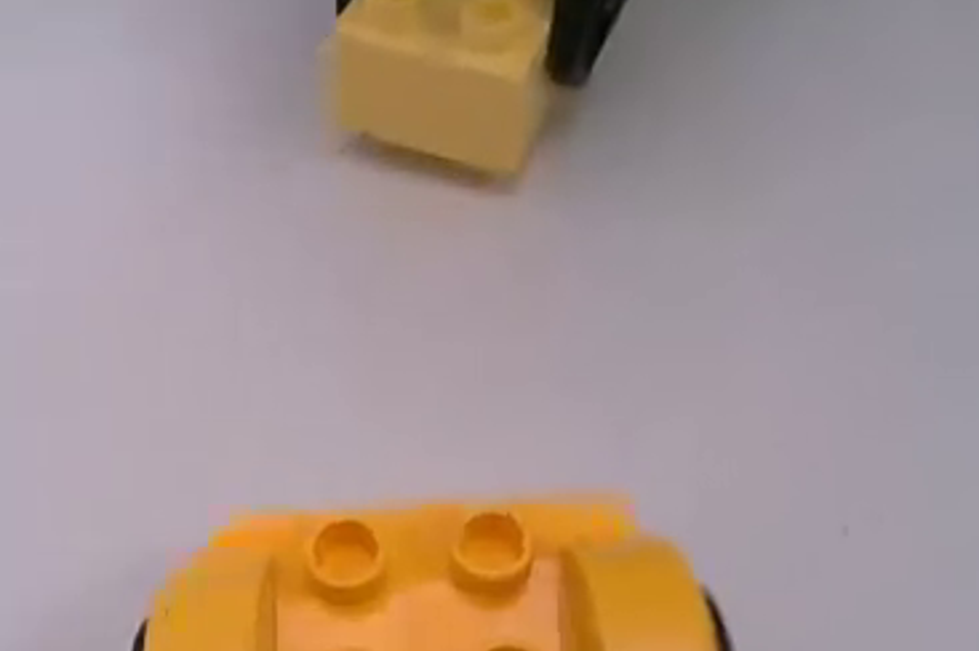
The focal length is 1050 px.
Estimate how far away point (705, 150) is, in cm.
18.2
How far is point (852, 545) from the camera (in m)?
0.141
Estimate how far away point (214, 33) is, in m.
0.201
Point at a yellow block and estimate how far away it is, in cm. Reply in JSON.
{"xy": [441, 36], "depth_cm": 16.1}
